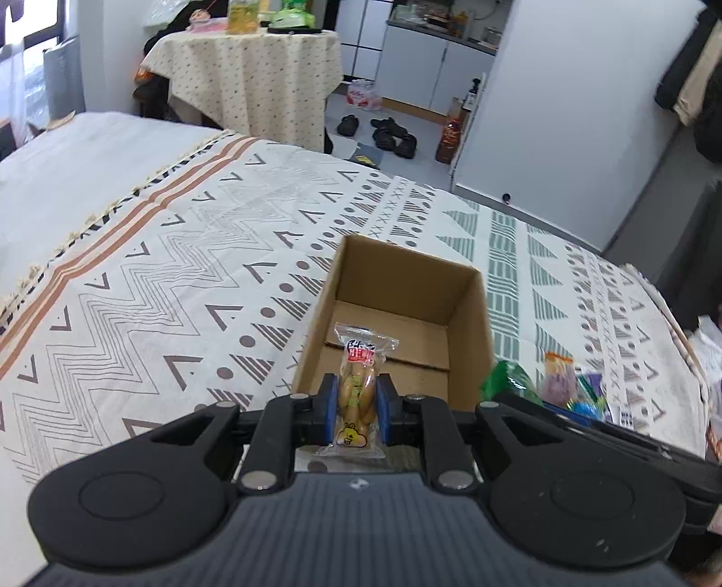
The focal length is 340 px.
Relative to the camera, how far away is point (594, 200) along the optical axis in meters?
1.341

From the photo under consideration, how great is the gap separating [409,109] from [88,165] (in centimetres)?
247.3

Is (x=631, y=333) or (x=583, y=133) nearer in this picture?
(x=631, y=333)

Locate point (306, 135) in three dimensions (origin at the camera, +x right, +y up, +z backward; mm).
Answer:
(-153, 492, -910)

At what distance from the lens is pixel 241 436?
0.291 ft

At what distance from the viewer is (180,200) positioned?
515 mm

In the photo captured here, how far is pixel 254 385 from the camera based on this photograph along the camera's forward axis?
0.318 m

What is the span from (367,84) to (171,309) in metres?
2.633

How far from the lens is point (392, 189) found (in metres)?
0.641

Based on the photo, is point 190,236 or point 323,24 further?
point 323,24

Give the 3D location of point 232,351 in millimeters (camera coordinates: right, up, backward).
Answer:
(-134, -55, -338)

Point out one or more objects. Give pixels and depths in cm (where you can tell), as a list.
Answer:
- clear yellow snack packet [359, 389]
- cloth-covered table [253, 77]: 69.9 cm
- open cardboard box [469, 334]: 32.8 cm
- bedspread [158, 289]: 37.5 cm

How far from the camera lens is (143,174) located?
549 millimetres

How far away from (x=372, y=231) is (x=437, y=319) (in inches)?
8.34

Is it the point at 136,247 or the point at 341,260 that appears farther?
the point at 136,247

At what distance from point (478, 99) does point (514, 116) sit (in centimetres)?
23.9

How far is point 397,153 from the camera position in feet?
5.972

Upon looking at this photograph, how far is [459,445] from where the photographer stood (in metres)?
0.071
